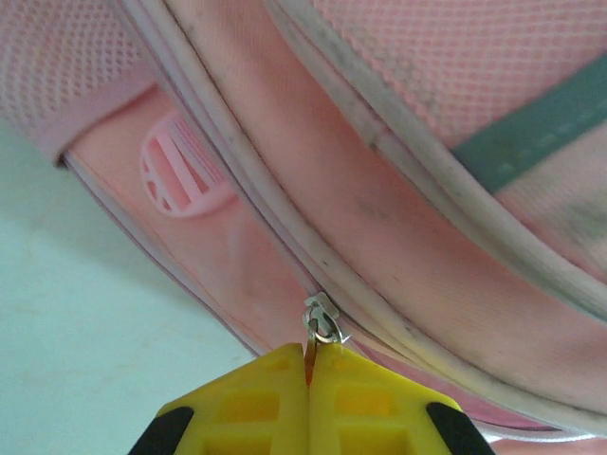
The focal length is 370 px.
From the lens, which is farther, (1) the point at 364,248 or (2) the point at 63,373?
(2) the point at 63,373

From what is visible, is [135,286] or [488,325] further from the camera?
[135,286]

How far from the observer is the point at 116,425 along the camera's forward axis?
0.172 metres

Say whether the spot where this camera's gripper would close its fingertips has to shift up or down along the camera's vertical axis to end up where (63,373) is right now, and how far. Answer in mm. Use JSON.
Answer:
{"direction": "down", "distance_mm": 31}

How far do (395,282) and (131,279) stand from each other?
0.447 feet

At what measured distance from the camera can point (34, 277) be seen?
0.533 feet

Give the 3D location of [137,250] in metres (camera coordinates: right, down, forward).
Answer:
(-0.076, 0.011, 0.170)

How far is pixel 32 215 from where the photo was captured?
161mm

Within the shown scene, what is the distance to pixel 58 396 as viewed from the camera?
16.7 centimetres

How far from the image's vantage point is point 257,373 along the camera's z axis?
0.251ft

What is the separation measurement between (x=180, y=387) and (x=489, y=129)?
0.571 feet

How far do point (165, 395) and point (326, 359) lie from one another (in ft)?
0.420

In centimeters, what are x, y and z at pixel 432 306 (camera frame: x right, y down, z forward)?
(2.6, 1.6, 7.4)

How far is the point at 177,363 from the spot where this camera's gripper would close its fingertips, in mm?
107

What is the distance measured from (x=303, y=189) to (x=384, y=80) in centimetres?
2.9

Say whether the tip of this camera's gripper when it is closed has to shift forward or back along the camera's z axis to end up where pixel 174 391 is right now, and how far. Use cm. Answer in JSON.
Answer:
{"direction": "forward", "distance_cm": 8.3}

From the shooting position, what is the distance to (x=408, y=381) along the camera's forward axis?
0.072 meters

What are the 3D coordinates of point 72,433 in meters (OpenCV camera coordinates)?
(-0.106, 0.095, 0.169)

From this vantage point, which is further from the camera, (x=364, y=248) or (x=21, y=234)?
(x=21, y=234)

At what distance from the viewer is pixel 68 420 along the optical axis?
6.62 inches

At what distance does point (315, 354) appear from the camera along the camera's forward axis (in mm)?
84

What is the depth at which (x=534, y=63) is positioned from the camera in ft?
0.184

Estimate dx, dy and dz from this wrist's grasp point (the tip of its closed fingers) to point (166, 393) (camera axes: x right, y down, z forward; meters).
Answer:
(-0.067, 0.044, 0.082)

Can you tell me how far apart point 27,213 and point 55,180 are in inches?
0.73
